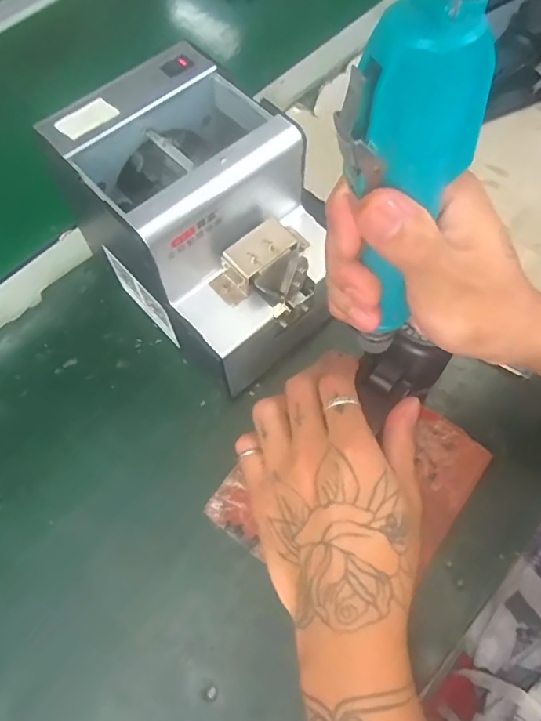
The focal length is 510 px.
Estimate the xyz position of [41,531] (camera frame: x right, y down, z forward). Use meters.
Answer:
(-0.160, 0.119, 0.358)

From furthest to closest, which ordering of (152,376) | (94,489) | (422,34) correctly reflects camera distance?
(152,376) → (94,489) → (422,34)

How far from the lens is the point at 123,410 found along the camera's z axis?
39.8cm

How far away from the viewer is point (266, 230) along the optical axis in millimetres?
334

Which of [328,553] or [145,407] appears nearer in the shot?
[328,553]

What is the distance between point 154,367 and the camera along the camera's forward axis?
41.0cm

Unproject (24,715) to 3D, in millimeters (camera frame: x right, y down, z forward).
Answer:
(-149, 216, 312)

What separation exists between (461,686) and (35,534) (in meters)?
0.497

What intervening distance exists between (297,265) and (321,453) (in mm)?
130

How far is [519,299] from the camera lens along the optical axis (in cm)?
24.7

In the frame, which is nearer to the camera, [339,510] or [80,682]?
[339,510]

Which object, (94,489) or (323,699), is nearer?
(323,699)

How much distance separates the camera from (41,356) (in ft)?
1.364

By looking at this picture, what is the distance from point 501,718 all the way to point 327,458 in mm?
328

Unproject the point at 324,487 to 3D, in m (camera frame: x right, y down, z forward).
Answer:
(0.029, 0.067, 0.271)

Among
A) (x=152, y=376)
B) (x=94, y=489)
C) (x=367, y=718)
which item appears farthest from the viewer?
(x=152, y=376)

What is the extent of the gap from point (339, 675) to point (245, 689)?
0.099 m

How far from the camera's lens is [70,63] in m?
0.901

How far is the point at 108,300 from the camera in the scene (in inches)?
17.08

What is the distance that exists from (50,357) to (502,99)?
50.4 centimetres

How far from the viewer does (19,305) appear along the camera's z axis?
429 millimetres

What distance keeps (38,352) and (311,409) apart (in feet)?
0.809

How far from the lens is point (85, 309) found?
43.2 centimetres
